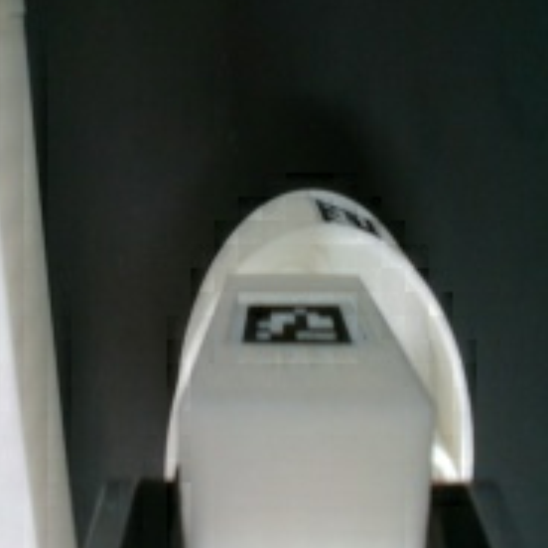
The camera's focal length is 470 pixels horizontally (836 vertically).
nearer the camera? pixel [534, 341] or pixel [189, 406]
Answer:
Pixel [189, 406]
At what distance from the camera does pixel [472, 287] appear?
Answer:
7.2 inches
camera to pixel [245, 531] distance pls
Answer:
2.9 inches
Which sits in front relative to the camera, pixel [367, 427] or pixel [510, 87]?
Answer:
Pixel [367, 427]
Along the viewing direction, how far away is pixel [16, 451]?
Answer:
5.7 inches
